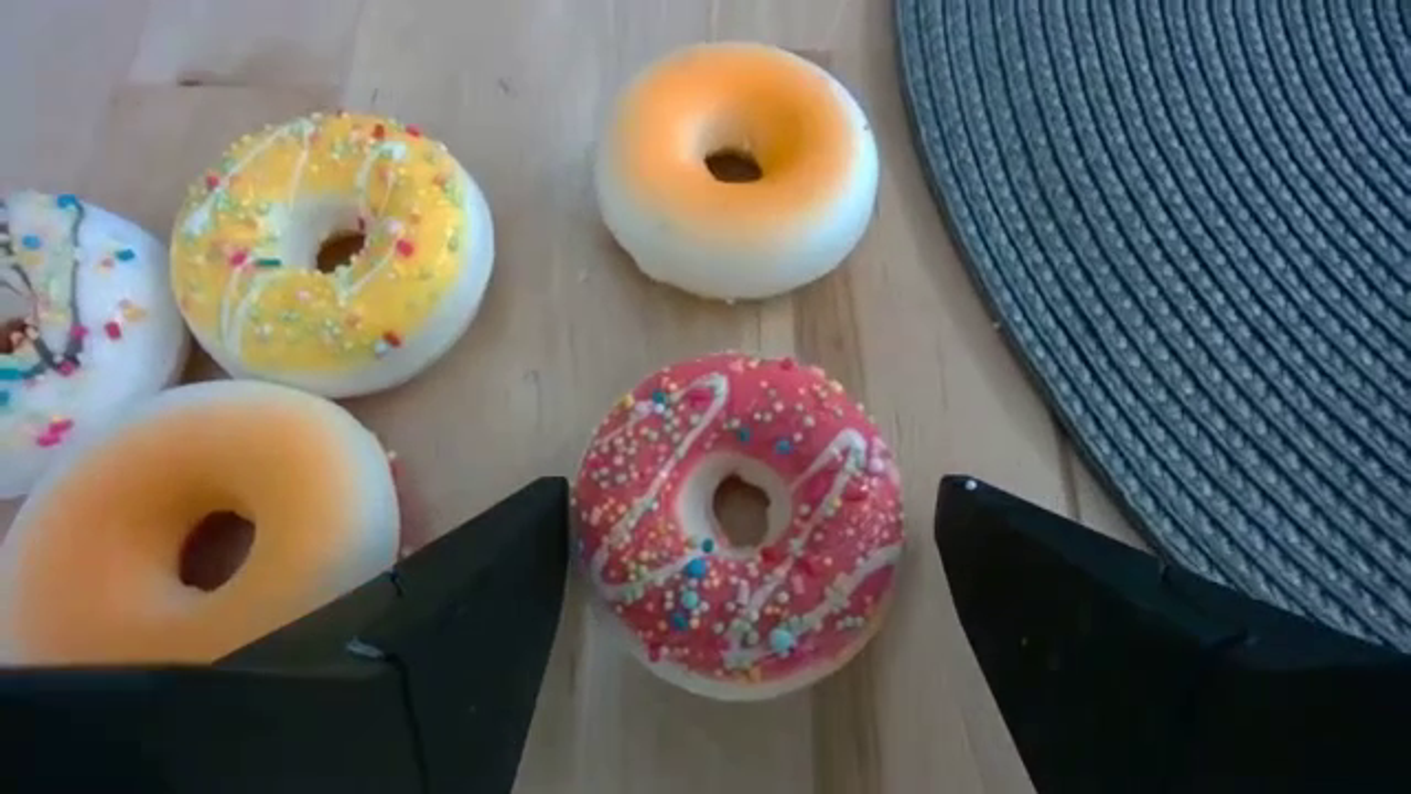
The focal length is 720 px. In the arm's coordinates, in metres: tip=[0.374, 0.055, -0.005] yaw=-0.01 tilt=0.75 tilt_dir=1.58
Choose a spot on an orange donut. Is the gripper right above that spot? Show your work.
Orange donut: pixel (735, 164)
Going straight down, the gripper lands at: (770, 516)
Error right in the picture ≈ -0.005 m
Error up in the picture ≈ 0.061 m
Picture right, in the arm's axes = (cos(yaw), sin(yaw)) = (cos(-0.01), sin(-0.01)) = (1.000, -0.010)
Picture up, in the arm's axes = (-sin(yaw), cos(yaw)) = (0.010, 1.000)
Move = error right * picture right + error up * picture up = -0.005 * (1.000, -0.010) + 0.061 * (0.010, 1.000) = (-0.004, 0.061) m
New position = tip + move = (0.374, 0.055) + (-0.004, 0.061) = (0.370, 0.116) m
Length of the move = sqrt((-0.004)^2 + 0.061^2) = 0.061 m
Lined up (within 0.02 m)? 0.061 >= 0.02, so no
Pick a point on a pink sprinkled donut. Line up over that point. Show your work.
Pink sprinkled donut: pixel (739, 519)
Going straight down, the gripper lands at: (770, 516)
Error right in the picture ≈ -0.005 m
Error up in the picture ≈ -0.002 m
Picture right, in the arm's axes = (cos(yaw), sin(yaw)) = (cos(-0.01), sin(-0.01)) = (1.000, -0.010)
Picture up, in the arm's axes = (-sin(yaw), cos(yaw)) = (0.010, 1.000)
Move = error right * picture right + error up * picture up = -0.005 * (1.000, -0.010) + (-0.002) * (0.010, 1.000) = (-0.005, -0.002) m
New position = tip + move = (0.374, 0.055) + (-0.005, -0.002) = (0.369, 0.053) m
Length of the move = sqrt((-0.005)^2 + (-0.002)^2) = 0.005 m
Lined up already (within 0.02 m)? 0.005 < 0.02, so yes
